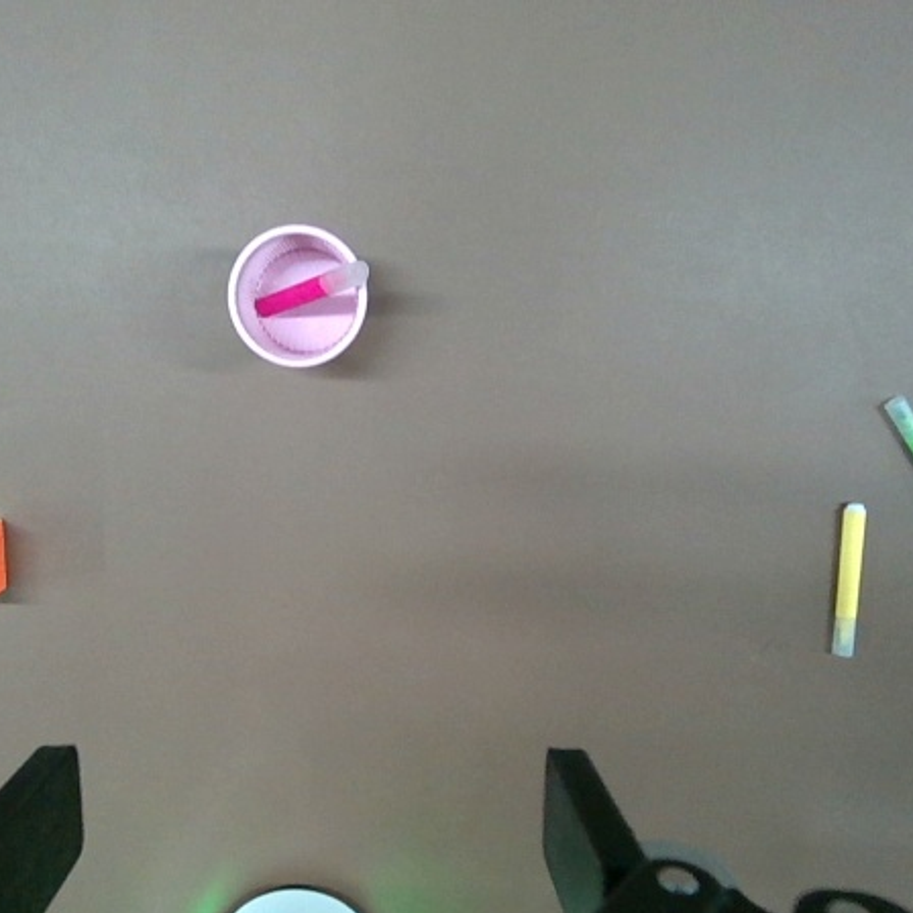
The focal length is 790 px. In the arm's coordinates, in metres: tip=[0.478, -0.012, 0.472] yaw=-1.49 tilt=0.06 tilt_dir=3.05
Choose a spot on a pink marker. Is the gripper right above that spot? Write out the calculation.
Pink marker: at (351, 276)
Where the gripper would land: (357, 490)
Gap right in the image ≈ 0.000 m
Gap up in the image ≈ 0.154 m
Image right, in the arm's axes = (cos(yaw), sin(yaw)) = (cos(-1.49), sin(-1.49)) = (0.081, -0.997)
Image up, in the arm's axes = (-sin(yaw), cos(yaw)) = (0.997, 0.081)
Move = gap right · image right + gap up · image up = 0.000 · (0.081, -0.997) + 0.154 · (0.997, 0.081) = (0.154, 0.012) m
Goal = tip + move = (0.478, -0.012) + (0.154, 0.012) = (0.632, 0.000) m
Length of the move = √(0.154² + 0.012²) = 0.154 m
Lined up (within 0.02 m)? 0.154 ≥ 0.02, so no
